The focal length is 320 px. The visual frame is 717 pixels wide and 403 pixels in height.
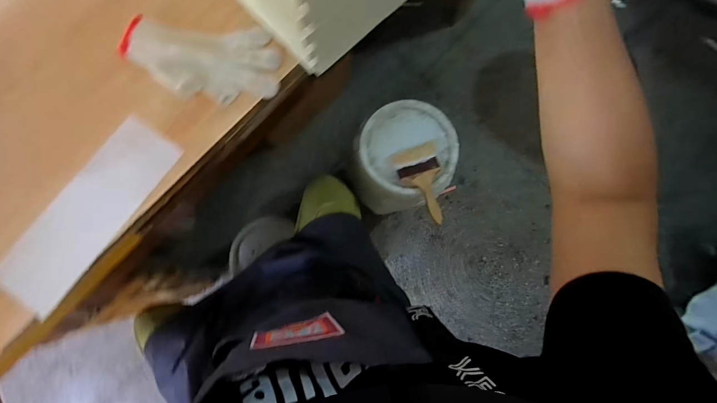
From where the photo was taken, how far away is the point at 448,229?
49.93 inches

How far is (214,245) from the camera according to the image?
3.794 feet

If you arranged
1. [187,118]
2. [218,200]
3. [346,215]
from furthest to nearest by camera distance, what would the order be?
[218,200], [346,215], [187,118]

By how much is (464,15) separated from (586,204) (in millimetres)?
1275

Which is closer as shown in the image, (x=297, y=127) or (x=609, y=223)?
(x=609, y=223)

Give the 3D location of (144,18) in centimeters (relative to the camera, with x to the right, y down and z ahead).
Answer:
(-28.5, -24.5, 43.2)

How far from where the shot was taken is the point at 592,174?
0.928 ft

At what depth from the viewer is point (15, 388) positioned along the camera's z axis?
109.7 centimetres

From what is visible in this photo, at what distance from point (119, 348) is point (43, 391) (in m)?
0.253

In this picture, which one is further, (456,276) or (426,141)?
(456,276)

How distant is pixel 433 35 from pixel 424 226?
31.56 inches

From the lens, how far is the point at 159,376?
1.917 feet

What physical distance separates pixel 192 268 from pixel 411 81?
3.599 feet

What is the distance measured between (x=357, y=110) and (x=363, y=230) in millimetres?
702

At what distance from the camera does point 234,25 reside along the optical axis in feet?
1.498

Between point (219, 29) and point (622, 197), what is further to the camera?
point (219, 29)

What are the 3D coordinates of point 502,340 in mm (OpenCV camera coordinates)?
(531, 515, 1196)

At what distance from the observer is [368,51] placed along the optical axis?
4.006 feet

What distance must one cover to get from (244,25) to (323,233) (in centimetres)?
38.1

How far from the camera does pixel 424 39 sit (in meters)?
1.364

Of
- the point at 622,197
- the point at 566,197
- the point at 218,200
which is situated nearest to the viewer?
the point at 622,197

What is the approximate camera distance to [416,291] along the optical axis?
3.987 ft

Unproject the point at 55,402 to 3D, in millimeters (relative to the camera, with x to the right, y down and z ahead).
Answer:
(-1031, 683, 1100)
